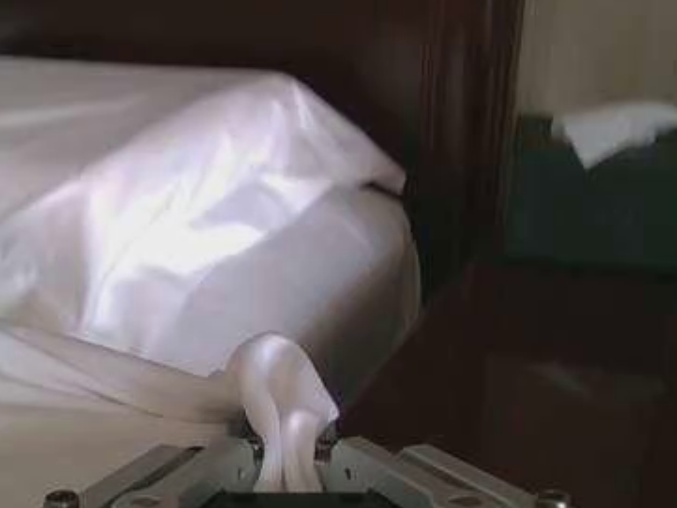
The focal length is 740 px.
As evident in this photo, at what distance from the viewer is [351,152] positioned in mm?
747

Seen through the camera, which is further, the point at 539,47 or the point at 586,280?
the point at 539,47

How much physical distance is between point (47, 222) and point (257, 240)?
0.184m

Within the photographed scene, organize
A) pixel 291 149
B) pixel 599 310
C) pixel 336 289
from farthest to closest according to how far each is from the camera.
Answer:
pixel 291 149
pixel 336 289
pixel 599 310

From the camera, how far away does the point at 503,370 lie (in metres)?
0.424

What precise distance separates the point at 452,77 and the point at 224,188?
277 mm

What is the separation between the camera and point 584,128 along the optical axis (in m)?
0.517

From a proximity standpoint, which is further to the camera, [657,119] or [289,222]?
[289,222]

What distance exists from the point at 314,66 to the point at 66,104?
0.941 feet

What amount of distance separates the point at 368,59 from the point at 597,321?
0.424 meters

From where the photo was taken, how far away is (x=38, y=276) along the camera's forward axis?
0.473 meters

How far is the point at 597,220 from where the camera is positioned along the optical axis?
514mm

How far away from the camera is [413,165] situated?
2.657 feet

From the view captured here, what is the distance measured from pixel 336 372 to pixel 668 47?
16.37 inches

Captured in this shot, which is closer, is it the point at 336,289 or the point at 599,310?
the point at 599,310

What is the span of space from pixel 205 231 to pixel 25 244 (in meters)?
0.143

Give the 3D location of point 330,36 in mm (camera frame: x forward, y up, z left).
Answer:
(801, 235, 9)

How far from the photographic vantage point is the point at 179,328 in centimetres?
48.7

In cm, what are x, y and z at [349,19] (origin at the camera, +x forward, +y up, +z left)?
(78.4, 24.7, -1.0)

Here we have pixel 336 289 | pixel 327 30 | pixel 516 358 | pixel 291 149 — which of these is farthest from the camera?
pixel 327 30

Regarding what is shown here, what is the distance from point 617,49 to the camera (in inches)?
28.13

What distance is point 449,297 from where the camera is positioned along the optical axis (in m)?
0.505

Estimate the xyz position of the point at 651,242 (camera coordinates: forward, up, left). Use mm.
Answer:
(514, 7, -205)
